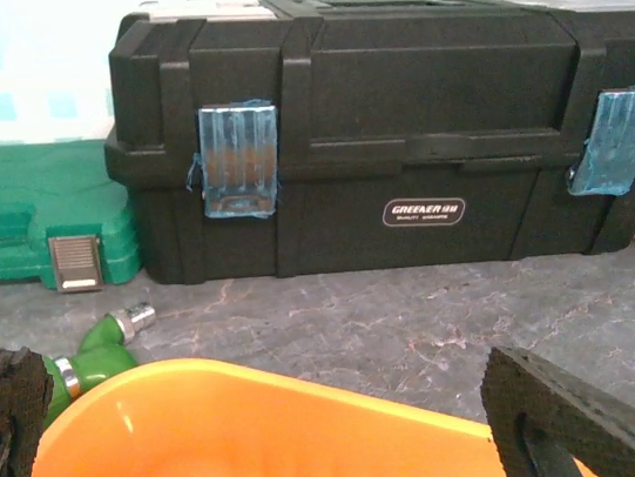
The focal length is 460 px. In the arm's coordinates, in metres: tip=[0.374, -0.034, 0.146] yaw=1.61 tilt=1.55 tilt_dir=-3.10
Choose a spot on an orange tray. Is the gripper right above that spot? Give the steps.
Orange tray: pixel (182, 434)
Going straight down, the gripper lands: below the picture
Error right in the picture ~ -0.044 m
Error up in the picture ~ 0.075 m
Picture right, in the arm's axes = (cos(yaw), sin(yaw)) = (cos(1.61), sin(1.61)) = (-0.039, 0.999)
Picture up, in the arm's axes = (-sin(yaw), cos(yaw)) = (-0.999, -0.039)
Move = error right * picture right + error up * picture up = -0.044 * (-0.039, 0.999) + 0.075 * (-0.999, -0.039) = (-0.073, -0.047) m
Goal = tip + move = (0.374, -0.034) + (-0.073, -0.047) = (0.301, -0.081) m
Length of the move = sqrt((-0.073)**2 + (-0.047)**2) = 0.087 m
Lined up (within 0.02 m)? 0.087 >= 0.02, so no
